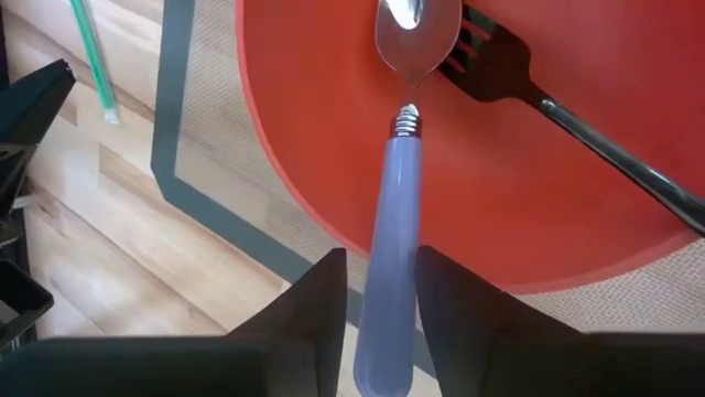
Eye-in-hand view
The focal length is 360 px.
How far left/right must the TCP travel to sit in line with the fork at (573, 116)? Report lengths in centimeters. 5.4 cm to the right
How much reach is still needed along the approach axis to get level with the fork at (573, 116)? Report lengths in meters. 0.008 m
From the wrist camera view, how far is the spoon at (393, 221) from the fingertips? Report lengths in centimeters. 1.3 cm
